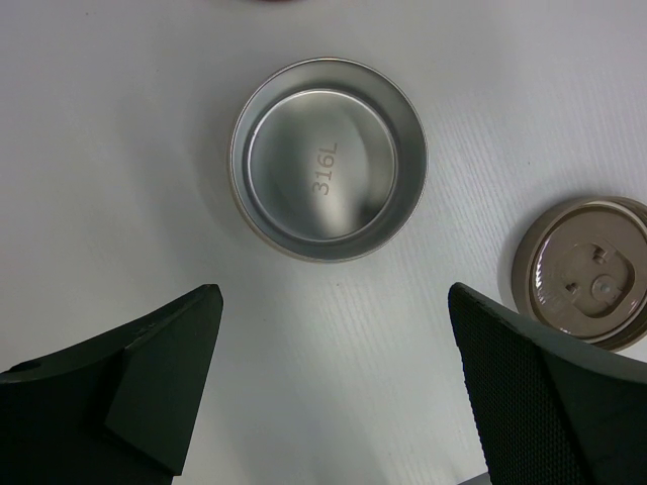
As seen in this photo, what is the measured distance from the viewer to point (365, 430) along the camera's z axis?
0.970 ft

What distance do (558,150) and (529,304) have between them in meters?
0.112

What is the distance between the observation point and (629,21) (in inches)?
10.63

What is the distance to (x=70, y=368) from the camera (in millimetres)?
72

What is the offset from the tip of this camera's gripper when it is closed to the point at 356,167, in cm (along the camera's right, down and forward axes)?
(1.7, -6.9, 11.2)

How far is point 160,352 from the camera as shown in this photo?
0.100m

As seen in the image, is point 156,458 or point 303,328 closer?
point 156,458

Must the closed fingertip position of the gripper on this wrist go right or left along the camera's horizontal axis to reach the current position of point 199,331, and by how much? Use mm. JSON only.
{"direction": "left", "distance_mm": 43}

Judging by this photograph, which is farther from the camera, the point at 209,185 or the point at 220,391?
the point at 220,391

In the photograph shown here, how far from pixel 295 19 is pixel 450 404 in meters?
0.293

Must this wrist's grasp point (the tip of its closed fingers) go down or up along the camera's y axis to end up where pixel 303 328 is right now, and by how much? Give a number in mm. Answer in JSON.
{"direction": "down", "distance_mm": 41}

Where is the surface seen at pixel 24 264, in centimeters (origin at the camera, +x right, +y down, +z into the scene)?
(-19.8, 1.4, 25.4)

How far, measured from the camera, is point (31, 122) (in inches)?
9.59

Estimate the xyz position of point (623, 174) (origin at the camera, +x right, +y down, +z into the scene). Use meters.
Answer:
(0.216, -0.050, 0.286)

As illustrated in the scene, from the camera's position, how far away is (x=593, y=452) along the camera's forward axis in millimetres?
66

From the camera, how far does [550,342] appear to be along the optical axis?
0.087 meters

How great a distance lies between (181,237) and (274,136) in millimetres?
91

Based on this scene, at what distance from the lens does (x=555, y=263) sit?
28.2 centimetres

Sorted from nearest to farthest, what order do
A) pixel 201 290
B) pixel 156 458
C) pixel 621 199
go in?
pixel 156 458
pixel 201 290
pixel 621 199

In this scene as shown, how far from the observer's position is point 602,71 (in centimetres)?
27.3

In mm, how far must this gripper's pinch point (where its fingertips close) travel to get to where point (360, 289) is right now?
133

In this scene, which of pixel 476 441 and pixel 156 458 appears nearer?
pixel 156 458

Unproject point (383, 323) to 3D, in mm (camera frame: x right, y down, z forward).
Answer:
(40, 58, 285)

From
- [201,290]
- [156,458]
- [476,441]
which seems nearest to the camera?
[156,458]

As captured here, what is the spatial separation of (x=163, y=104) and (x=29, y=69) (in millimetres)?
81

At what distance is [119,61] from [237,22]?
77mm
